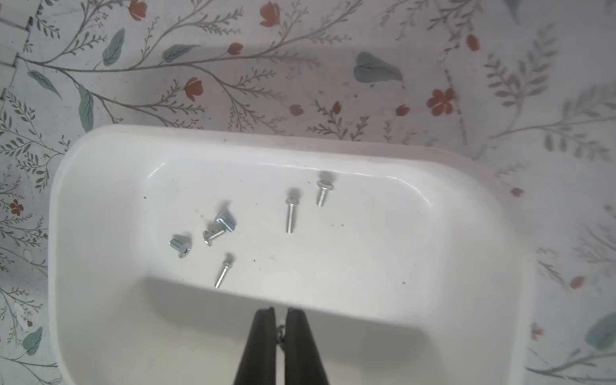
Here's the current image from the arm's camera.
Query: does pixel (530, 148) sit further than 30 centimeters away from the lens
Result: no
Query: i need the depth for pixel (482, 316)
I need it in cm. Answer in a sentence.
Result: In camera coordinates, pixel (482, 316) has a depth of 15 centimeters.
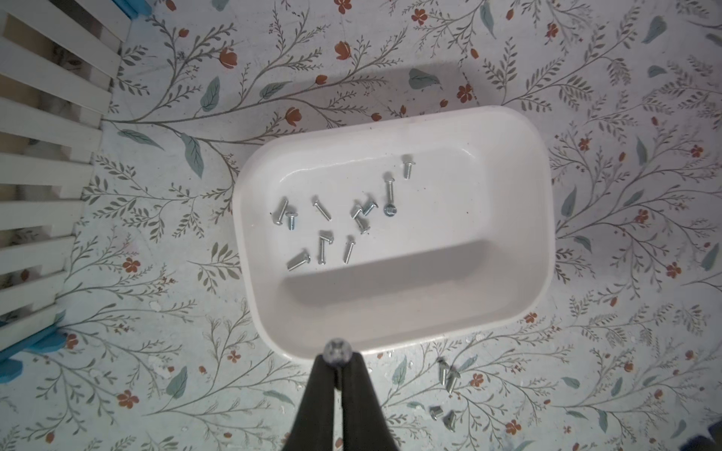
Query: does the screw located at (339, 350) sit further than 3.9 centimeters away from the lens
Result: yes
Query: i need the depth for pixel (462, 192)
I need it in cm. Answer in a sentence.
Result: In camera coordinates, pixel (462, 192) has a depth of 25 centimeters.
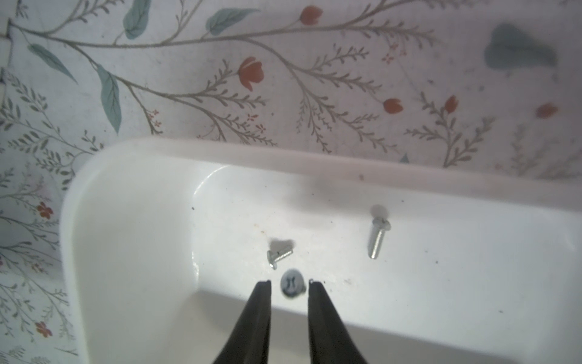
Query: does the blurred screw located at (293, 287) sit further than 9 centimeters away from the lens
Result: yes
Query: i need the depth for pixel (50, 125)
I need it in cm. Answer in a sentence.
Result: In camera coordinates, pixel (50, 125) has a depth of 15 centimeters.
